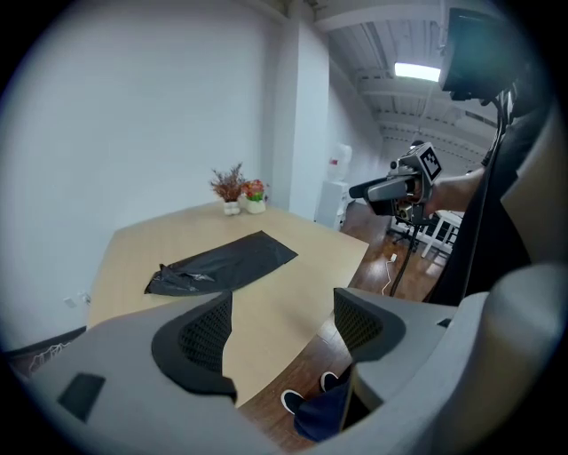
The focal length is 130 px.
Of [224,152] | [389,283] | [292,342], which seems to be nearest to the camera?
[292,342]

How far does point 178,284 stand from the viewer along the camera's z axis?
0.948 feet

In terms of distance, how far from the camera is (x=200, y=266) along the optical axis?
14.94 inches

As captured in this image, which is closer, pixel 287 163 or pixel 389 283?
pixel 287 163

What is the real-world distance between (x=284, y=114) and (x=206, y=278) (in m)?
1.300

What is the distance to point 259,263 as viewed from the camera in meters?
0.420

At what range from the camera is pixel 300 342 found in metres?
0.217

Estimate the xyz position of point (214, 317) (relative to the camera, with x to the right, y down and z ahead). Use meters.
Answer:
(-0.038, 0.052, 0.063)

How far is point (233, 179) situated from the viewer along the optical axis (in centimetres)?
67.4

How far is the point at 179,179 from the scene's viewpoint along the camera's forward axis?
733 mm

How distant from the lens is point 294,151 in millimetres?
1036

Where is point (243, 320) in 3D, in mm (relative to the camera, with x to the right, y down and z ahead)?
(-85, 209, 255)

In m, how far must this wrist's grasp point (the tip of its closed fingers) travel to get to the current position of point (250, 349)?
0.218

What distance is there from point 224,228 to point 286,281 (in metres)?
0.402

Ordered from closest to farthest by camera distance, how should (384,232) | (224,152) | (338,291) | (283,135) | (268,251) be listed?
(338,291) < (268,251) < (224,152) < (283,135) < (384,232)

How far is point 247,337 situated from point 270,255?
26.7 cm

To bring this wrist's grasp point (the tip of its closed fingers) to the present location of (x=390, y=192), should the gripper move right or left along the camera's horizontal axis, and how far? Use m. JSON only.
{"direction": "right", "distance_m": 0.170}

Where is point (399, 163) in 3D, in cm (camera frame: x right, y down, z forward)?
(23.7, -12.7, 20.5)

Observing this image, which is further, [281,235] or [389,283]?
[389,283]

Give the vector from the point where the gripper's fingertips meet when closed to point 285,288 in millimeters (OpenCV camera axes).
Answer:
(0, 115, 231)

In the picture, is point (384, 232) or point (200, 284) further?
point (384, 232)

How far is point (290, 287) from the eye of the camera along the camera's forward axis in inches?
13.49

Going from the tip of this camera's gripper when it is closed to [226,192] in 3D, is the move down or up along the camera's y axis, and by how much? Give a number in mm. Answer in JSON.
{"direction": "up", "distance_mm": 232}

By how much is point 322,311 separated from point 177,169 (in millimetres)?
1045

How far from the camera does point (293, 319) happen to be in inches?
10.37

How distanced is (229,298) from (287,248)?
1.375 feet

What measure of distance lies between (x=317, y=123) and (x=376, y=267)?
1897 mm
